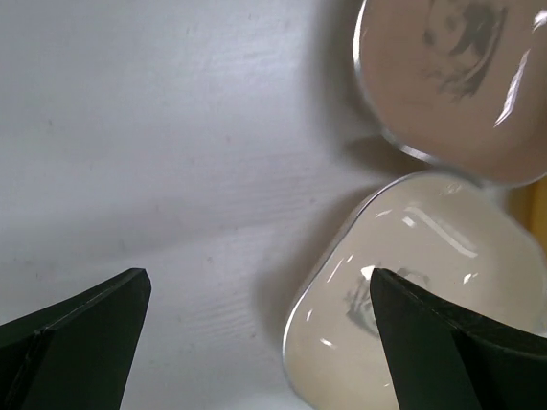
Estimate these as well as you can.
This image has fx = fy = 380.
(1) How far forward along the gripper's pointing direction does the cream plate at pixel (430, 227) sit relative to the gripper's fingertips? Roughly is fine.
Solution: 0.07 m
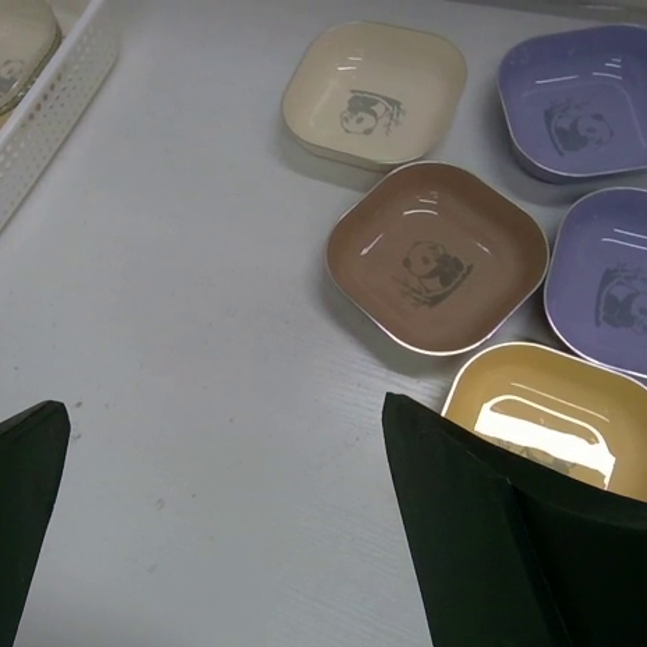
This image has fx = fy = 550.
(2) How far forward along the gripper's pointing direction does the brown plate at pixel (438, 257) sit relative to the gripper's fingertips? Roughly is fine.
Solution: 0.25 m
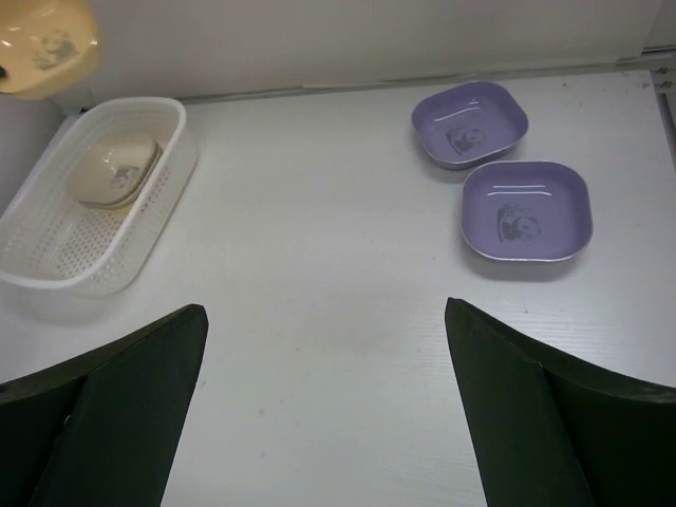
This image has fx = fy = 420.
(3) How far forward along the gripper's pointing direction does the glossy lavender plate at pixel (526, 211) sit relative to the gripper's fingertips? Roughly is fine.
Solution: 0.30 m
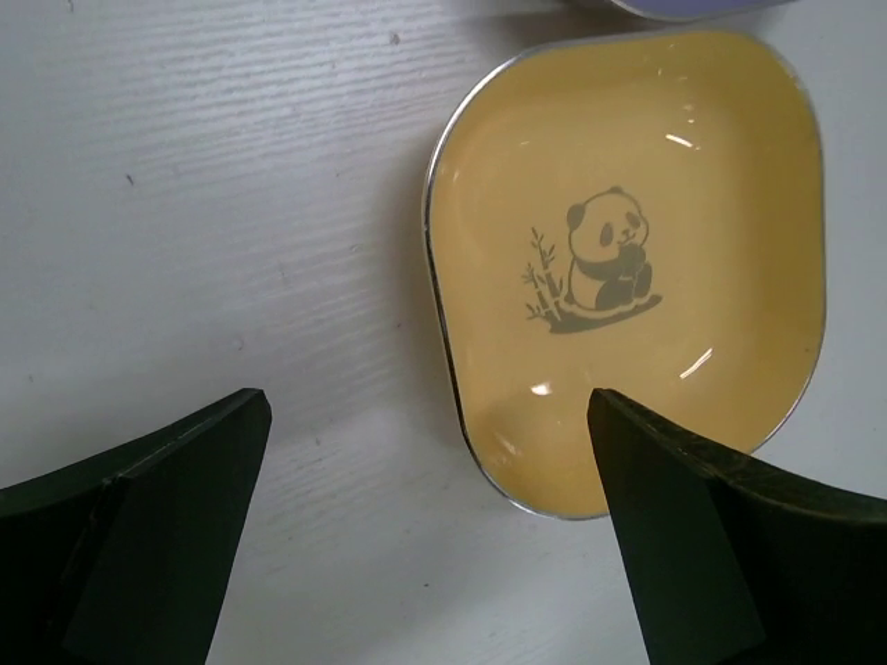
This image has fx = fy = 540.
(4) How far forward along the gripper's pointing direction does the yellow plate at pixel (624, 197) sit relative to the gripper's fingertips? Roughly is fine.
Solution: 0.07 m
